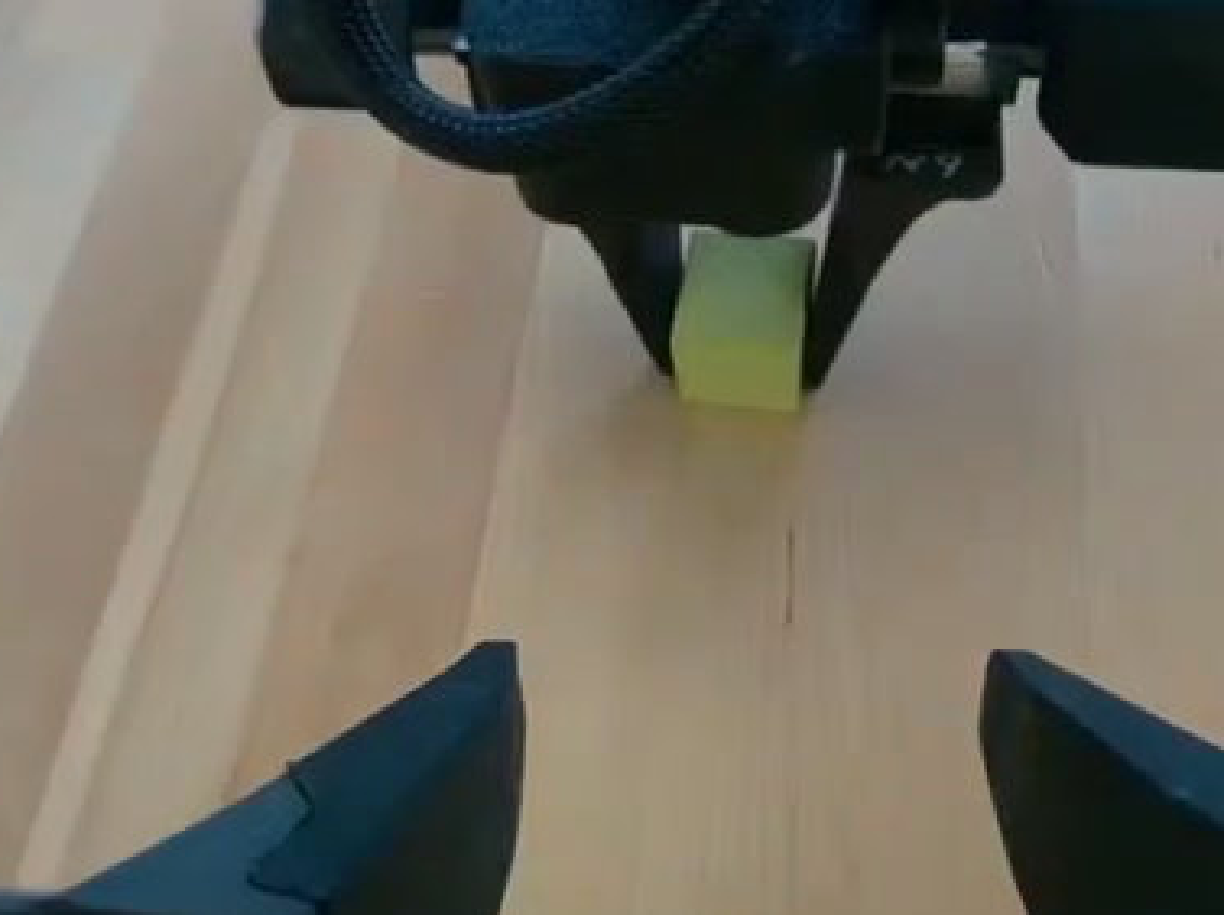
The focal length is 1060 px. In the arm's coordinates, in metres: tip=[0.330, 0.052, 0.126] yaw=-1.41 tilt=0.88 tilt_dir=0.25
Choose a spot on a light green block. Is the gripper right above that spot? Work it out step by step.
Light green block: pixel (735, 342)
Where the gripper would land: (779, 910)
Gap right in the picture: about -0.003 m
Gap up in the picture: about 0.117 m
Picture right, in the arm's axes = (cos(yaw), sin(yaw)) = (cos(-1.41), sin(-1.41)) = (0.160, -0.987)
Picture up, in the arm's axes = (-sin(yaw), cos(yaw)) = (0.987, 0.160)
Move = gap right * picture right + gap up * picture up = -0.003 * (0.160, -0.987) + 0.117 * (0.987, 0.160) = (0.115, 0.022) m
Target = tip + move = (0.330, 0.052) + (0.115, 0.022) = (0.445, 0.074) m
Distance to move = sqrt(0.115^2 + 0.022^2) = 0.117 m
Lined up (within 0.02 m)? 0.117 >= 0.02, so no
